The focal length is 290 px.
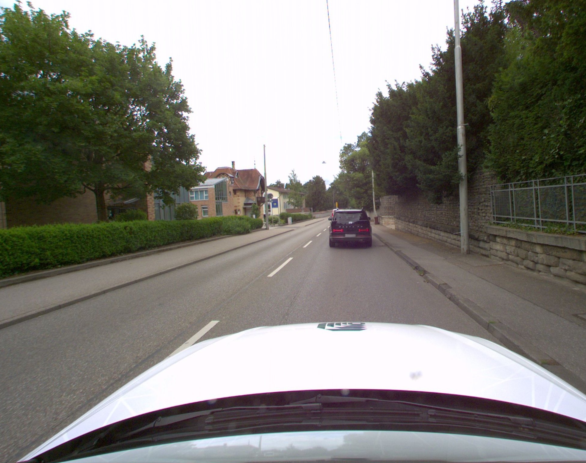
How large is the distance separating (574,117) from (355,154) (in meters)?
39.8

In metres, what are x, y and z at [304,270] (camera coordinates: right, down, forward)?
(0.36, 1.01, 8.02)

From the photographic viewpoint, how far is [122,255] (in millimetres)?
12928

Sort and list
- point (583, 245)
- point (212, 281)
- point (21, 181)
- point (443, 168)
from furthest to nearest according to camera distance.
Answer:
point (21, 181), point (443, 168), point (212, 281), point (583, 245)

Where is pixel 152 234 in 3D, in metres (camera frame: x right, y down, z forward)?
(-6.22, 0.09, 14.54)

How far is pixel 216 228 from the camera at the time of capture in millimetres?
21572

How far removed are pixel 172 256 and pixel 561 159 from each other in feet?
42.1

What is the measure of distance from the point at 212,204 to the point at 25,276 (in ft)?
119

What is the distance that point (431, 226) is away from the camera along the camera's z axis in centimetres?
1206

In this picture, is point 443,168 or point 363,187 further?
point 363,187

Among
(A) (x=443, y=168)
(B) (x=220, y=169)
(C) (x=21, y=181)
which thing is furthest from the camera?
(B) (x=220, y=169)

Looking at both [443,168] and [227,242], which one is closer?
[443,168]

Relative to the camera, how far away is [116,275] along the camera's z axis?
9.21 meters

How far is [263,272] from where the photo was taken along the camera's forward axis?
25.6 ft

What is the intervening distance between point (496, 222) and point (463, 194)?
1448 mm

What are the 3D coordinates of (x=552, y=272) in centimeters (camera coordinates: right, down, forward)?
(492, 79, 492)

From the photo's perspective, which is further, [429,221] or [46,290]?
[429,221]

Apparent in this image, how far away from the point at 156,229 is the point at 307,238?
7821mm

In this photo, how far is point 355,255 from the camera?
10.1 m

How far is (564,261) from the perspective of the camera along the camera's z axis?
4.59 metres

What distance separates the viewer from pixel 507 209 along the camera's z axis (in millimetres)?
6623

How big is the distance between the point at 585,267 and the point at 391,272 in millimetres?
3826

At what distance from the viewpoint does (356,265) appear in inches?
326
